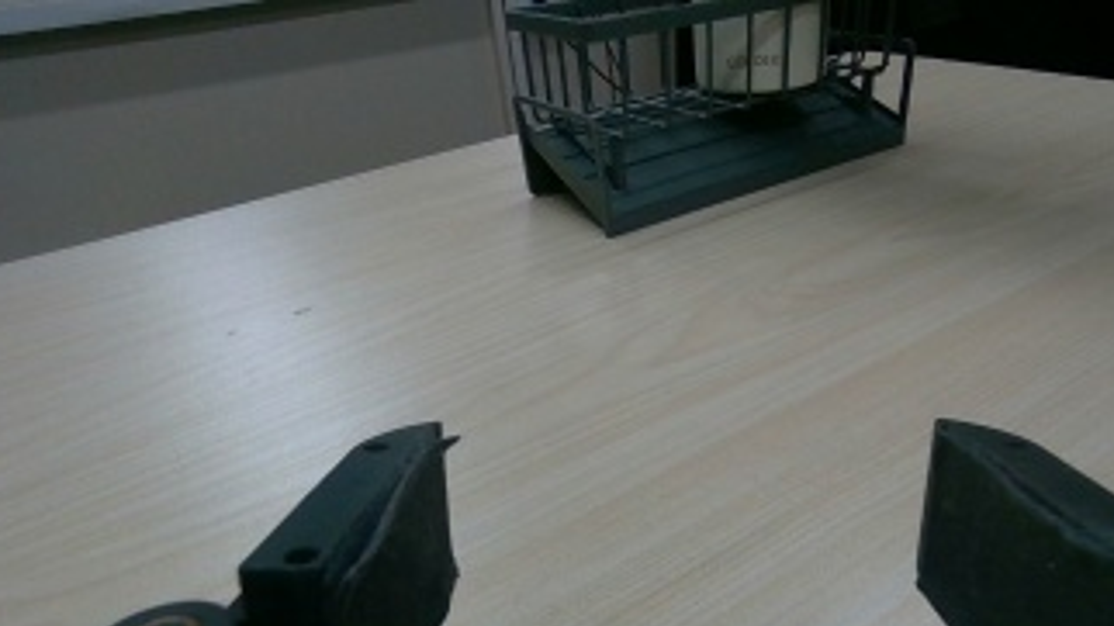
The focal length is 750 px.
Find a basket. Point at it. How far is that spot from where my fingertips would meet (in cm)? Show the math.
Where the fingertips would meet: at (693, 465), depth ~ 11.4 cm
Basket: at (710, 119), depth ~ 47.4 cm
Forward = object depth - fingertip depth = 47.4 - 11.4 = 36.0 cm
Right of the fingertips ~ 4.2 cm
Down from the fingertips ~ -19.5 cm
Total distance = sqrt(forward**2 + right**2 + down**2) = sqrt(36.0**2 + 4.2**2 + (-19.5)**2) = 41.2 cm
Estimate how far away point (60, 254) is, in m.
0.45
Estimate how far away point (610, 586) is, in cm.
20.5
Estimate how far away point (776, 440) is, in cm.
25.1
